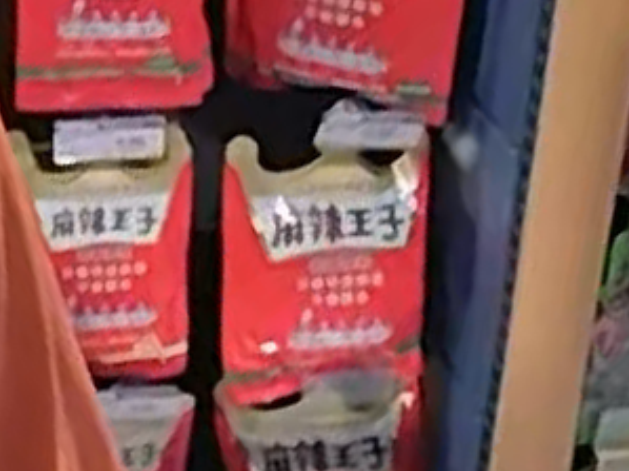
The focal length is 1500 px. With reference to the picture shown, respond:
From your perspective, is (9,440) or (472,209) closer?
(9,440)

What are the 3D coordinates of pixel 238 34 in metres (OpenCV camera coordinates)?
(-0.074, -0.198, 1.470)

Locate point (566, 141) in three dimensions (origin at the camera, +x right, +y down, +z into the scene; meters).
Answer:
(0.224, -0.083, 1.340)

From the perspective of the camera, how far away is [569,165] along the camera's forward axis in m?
1.373

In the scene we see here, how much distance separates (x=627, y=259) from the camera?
1483 millimetres

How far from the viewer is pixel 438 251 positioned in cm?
153.7

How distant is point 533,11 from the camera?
1.321m

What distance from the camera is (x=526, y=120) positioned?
1362 millimetres

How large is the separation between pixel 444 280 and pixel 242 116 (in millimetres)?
264

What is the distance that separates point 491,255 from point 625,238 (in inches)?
5.09

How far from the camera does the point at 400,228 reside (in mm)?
1532

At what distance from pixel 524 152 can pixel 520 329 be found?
0.707 feet

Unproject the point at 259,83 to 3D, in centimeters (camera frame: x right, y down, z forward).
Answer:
(-5.4, -15.1, 148.7)

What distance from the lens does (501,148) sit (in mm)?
1410

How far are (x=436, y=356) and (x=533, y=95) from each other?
335 millimetres

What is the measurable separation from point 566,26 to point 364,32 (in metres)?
0.218

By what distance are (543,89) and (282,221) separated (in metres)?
0.317

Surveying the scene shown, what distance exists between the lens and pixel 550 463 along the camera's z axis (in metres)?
1.572

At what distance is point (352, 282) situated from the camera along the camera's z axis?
153.9cm
